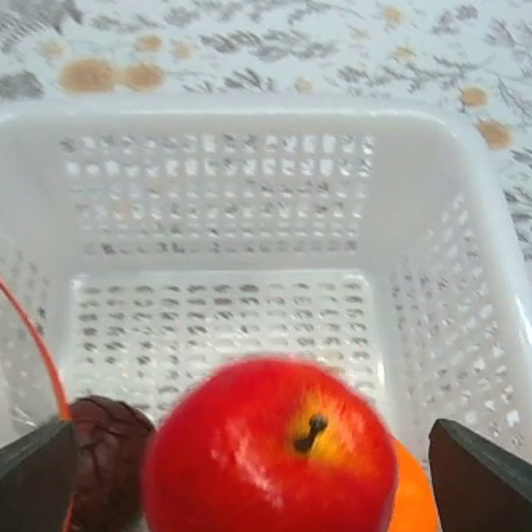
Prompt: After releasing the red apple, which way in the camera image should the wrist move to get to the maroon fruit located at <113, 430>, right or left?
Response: Left

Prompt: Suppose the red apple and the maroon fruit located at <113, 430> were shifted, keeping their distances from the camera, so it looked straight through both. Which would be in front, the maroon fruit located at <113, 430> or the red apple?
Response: The red apple

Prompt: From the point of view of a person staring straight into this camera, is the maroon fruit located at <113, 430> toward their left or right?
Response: Right

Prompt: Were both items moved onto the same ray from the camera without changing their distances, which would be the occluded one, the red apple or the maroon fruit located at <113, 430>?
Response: The maroon fruit

